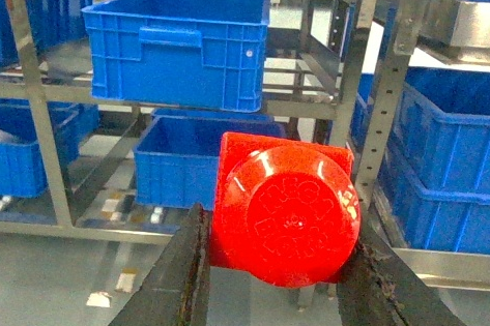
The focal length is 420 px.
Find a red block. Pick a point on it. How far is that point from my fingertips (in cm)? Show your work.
Where the fingertips would meet: at (266, 220), depth ≈ 10.1 cm
Red block: at (283, 210), depth ≈ 7.8 cm
Ahead = object depth - fingertip depth = 7.8 - 10.1 = -2.3 cm
Right of the fingertips ≈ 0.1 cm
Down from the fingertips ≈ -0.7 cm
Straight-line distance = √(ahead² + right² + down²) = √((-2.3)² + 0.1² + (-0.7)²) = 2.4 cm
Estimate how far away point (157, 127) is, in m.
1.355
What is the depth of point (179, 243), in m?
0.081
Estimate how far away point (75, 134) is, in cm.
140.7
